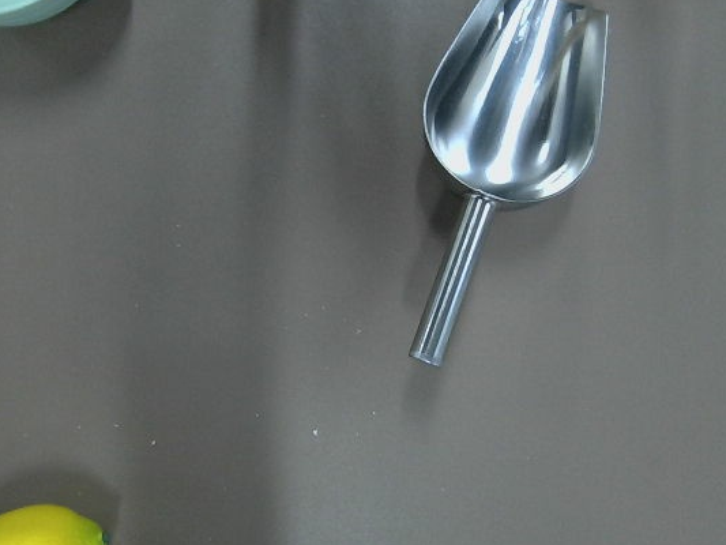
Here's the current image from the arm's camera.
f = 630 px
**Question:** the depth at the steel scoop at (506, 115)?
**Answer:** Approximately 0.369 metres.

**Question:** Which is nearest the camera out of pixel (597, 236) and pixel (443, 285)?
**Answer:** Pixel (443, 285).

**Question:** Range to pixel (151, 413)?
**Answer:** Approximately 0.375 metres.

